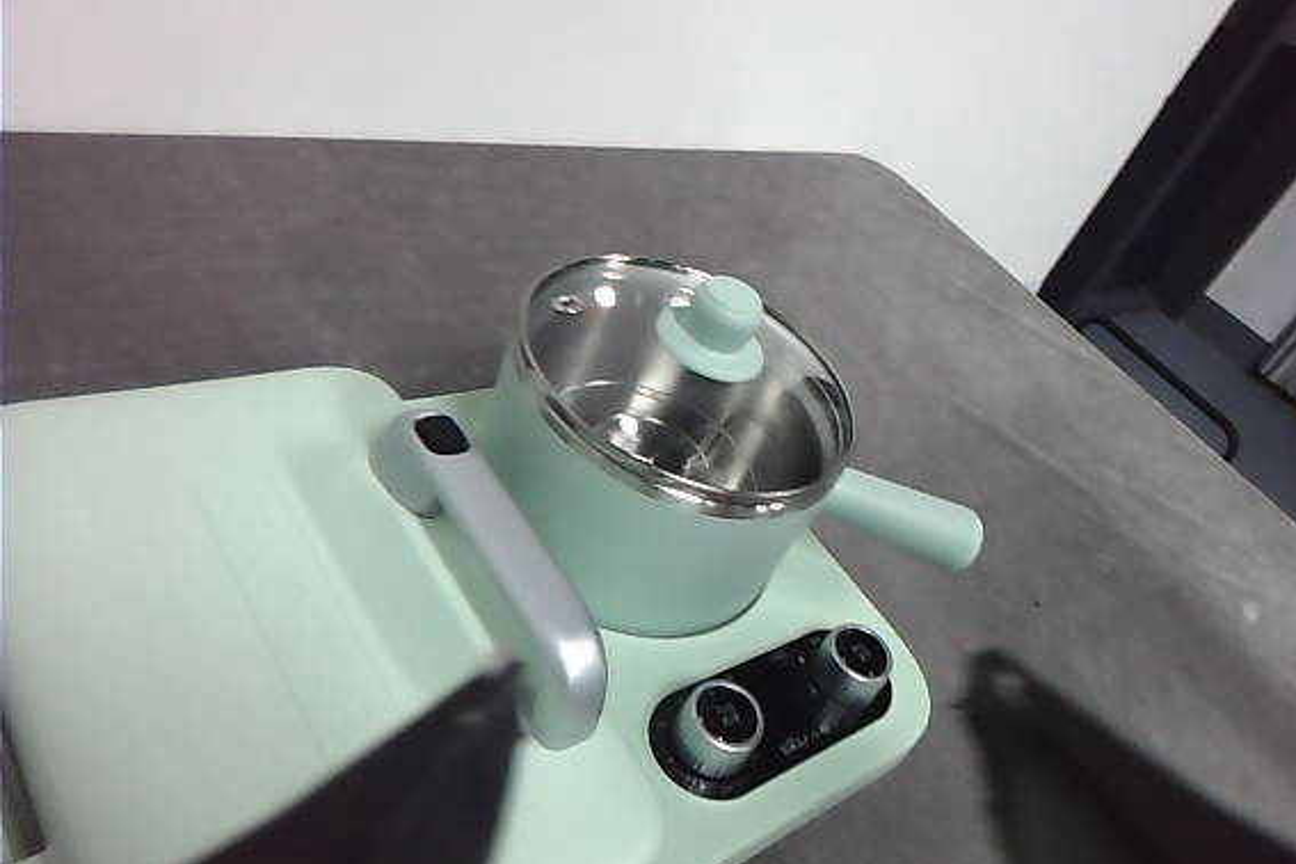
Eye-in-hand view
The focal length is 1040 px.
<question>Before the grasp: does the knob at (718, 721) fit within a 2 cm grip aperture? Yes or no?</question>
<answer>No</answer>
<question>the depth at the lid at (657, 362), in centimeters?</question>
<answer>Around 43.4 cm</answer>
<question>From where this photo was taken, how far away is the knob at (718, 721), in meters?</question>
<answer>Around 0.407 m</answer>
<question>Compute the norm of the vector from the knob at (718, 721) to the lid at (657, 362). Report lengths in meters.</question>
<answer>Around 0.148 m</answer>
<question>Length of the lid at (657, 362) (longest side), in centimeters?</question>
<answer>Around 15.2 cm</answer>
